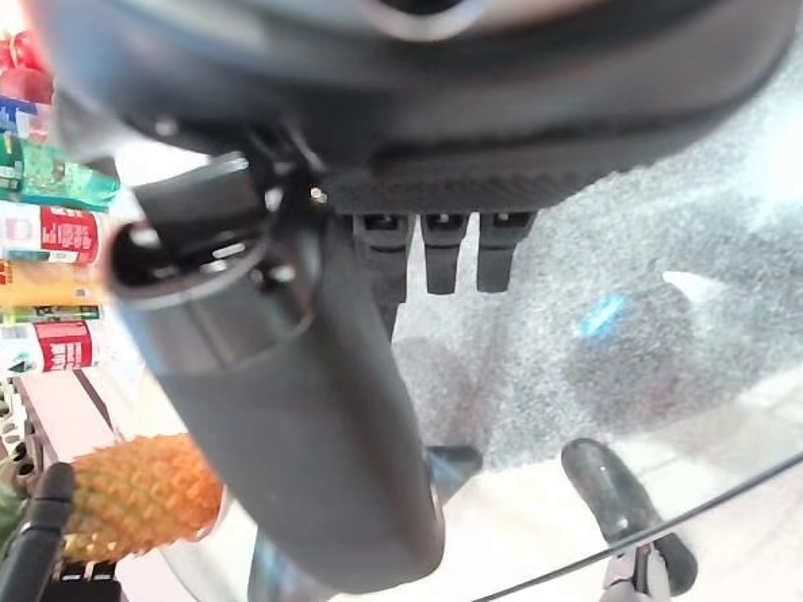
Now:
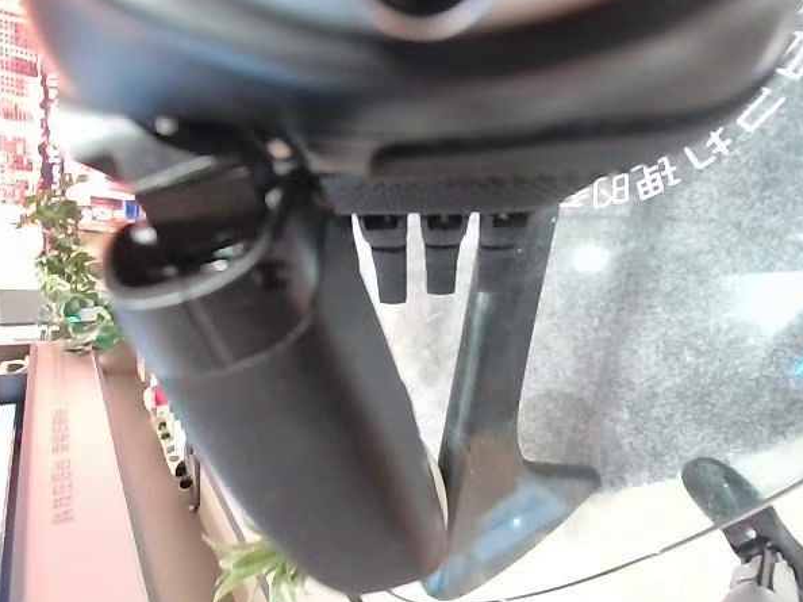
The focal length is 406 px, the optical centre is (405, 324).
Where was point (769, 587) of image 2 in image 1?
[645, 590]
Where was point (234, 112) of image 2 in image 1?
on the gripper
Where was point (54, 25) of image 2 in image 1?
on the gripper
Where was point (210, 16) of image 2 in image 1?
on the gripper
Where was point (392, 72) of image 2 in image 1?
on the gripper
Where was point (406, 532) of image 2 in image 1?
on the gripper
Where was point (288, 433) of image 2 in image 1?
on the gripper
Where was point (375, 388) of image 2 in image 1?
moved
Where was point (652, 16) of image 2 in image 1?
on the gripper
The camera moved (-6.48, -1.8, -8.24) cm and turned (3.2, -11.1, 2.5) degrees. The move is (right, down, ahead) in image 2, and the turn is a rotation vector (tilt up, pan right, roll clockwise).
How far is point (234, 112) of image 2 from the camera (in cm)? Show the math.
In image 1: it moves with the camera, so can't triangulate
Depth by eye ≈ 5.0 cm
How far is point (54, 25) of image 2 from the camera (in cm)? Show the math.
In image 1: it moves with the camera, so can't triangulate
Depth by eye ≈ 4.1 cm
